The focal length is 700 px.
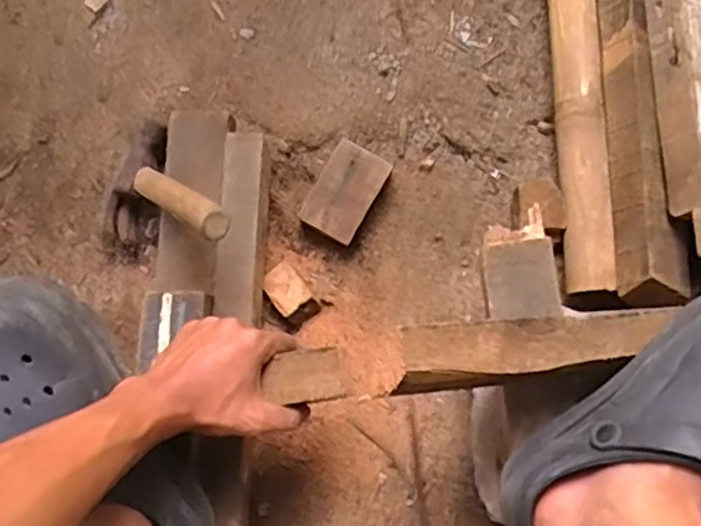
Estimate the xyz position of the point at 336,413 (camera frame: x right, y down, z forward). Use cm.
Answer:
(-1.3, 14.9, 69.0)

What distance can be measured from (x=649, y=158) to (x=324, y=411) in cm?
39.0

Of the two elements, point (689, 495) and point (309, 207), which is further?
point (309, 207)

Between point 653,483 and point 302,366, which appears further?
point 302,366

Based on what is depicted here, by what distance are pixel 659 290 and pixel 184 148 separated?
0.475m

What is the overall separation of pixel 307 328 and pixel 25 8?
488 millimetres

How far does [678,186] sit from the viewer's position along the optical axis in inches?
24.80

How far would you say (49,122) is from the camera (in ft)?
2.497

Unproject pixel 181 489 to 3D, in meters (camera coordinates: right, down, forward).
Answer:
(-0.135, 0.182, 0.561)

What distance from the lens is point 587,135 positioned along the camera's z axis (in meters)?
0.680

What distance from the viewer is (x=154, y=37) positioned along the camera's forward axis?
778 mm

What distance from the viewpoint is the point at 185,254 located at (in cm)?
68.2

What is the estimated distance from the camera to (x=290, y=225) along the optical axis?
0.751 meters

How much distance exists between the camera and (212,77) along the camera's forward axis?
2.507 feet

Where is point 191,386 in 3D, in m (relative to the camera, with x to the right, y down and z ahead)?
(-0.114, 0.089, 0.503)

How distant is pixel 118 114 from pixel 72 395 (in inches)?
14.74

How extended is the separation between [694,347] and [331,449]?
346mm

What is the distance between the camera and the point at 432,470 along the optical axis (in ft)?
2.210

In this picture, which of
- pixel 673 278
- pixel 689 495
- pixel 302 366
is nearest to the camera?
pixel 689 495

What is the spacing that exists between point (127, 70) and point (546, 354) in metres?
0.547

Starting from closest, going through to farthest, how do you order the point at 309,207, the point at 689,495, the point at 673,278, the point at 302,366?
the point at 689,495, the point at 302,366, the point at 673,278, the point at 309,207

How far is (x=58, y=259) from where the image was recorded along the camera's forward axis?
2.425ft

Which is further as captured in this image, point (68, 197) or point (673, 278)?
point (68, 197)
